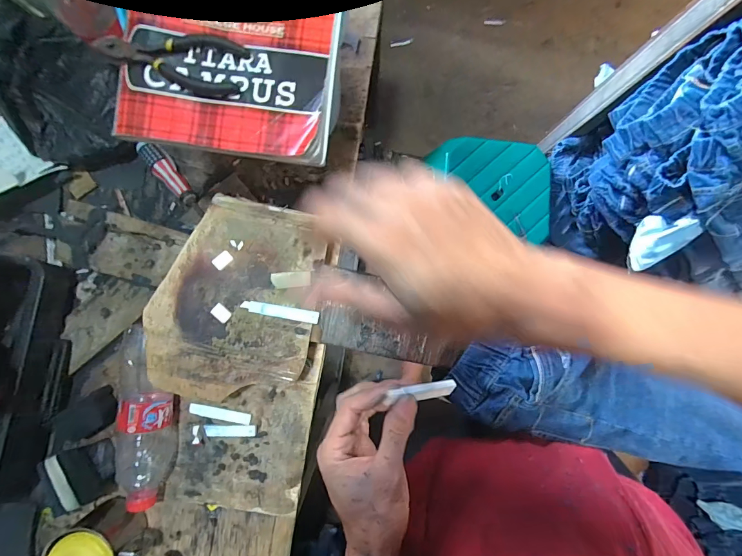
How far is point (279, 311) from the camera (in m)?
0.427
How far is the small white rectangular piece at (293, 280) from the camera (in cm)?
43.9
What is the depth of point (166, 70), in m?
0.283
